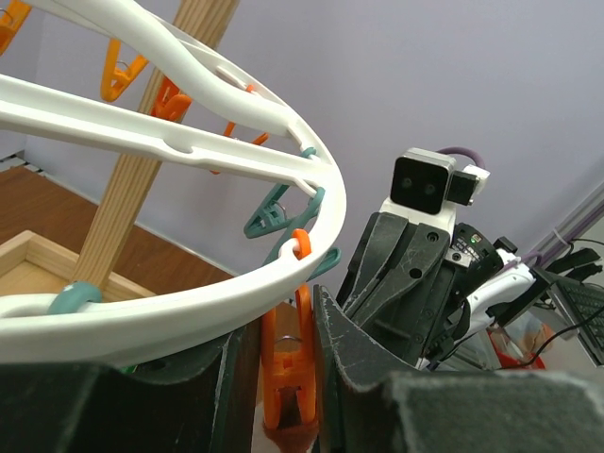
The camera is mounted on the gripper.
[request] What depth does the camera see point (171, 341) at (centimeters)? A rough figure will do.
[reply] 8 cm
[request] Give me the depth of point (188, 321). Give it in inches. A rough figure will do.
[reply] 3 in
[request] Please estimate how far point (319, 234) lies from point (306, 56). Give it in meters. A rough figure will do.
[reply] 0.58 m
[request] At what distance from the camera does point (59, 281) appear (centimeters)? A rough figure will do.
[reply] 57 cm
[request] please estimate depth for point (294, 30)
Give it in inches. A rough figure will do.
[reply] 24 in
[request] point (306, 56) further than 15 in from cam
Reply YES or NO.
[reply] YES
